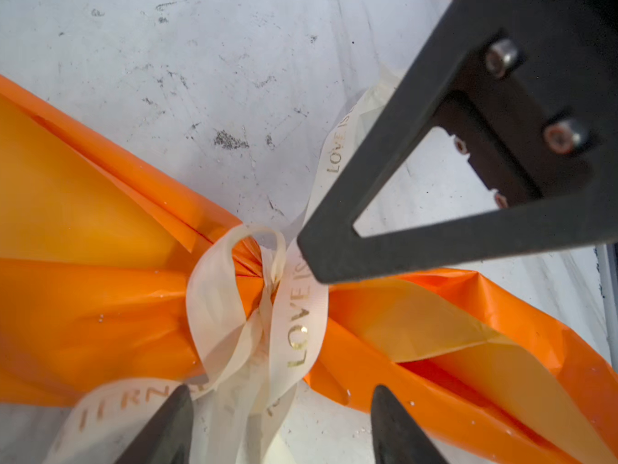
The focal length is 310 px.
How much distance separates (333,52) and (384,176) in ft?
0.91

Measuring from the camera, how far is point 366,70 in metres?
0.32

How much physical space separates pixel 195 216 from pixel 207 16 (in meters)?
0.24

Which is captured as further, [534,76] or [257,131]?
[257,131]

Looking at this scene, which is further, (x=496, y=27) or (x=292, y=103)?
(x=292, y=103)

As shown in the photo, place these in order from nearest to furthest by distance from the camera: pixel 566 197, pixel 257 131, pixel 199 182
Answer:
1. pixel 566 197
2. pixel 199 182
3. pixel 257 131

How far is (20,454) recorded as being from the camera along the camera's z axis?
140mm

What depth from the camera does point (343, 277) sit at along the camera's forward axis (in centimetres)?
8.3

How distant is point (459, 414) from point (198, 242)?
0.14m

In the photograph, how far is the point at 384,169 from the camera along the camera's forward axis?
0.270ft

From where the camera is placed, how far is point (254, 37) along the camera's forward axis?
0.30 m

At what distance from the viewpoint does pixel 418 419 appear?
139 mm

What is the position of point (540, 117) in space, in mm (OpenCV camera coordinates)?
(49, -23, 69)

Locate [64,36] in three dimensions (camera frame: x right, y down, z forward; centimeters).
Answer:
(-20.6, -15.3, 24.1)

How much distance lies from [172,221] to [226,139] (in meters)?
0.11

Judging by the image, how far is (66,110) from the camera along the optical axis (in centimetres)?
21.5

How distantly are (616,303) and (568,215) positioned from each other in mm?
290

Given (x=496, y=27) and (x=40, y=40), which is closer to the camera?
(x=496, y=27)

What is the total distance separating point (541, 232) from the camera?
0.227ft

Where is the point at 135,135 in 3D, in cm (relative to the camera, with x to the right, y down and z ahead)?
(-13.2, -6.8, 22.2)

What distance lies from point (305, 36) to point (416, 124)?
11.29 inches

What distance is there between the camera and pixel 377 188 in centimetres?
8.6

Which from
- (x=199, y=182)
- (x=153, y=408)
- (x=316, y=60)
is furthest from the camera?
(x=316, y=60)
